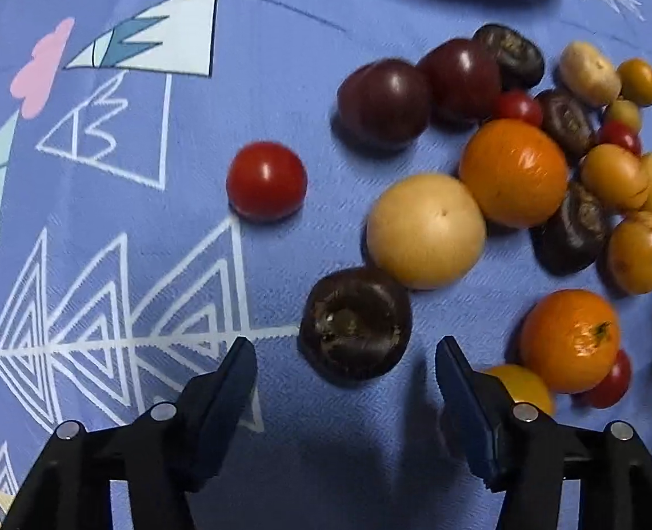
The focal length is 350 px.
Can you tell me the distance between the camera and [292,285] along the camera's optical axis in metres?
0.138

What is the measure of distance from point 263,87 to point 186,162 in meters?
0.051

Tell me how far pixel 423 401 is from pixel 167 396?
10.6cm

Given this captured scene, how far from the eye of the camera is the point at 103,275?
0.135m

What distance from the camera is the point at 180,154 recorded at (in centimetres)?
14.4

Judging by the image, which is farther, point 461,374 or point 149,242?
point 149,242

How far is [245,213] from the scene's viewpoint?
0.128 metres

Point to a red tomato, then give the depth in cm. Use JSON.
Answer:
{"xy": [266, 180], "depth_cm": 12.0}

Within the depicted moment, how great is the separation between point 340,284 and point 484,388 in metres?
0.058

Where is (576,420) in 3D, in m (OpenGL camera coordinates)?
(0.126, -0.082, -0.133)

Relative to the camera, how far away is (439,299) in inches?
5.47

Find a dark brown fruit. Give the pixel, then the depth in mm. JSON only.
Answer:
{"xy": [355, 325], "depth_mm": 117}

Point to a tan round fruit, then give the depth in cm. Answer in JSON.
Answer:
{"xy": [424, 231], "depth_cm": 11.4}

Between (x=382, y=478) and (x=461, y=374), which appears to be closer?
(x=461, y=374)

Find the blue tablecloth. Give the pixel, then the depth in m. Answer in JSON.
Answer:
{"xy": [78, 265], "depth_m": 0.135}

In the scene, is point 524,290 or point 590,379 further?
point 524,290

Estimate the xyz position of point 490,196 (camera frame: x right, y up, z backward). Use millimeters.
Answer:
(61, 25, -119)

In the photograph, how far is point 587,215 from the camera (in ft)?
0.426

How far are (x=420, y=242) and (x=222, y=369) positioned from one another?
0.075 metres

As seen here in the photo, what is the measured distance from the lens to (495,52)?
0.139m

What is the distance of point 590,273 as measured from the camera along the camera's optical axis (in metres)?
0.145
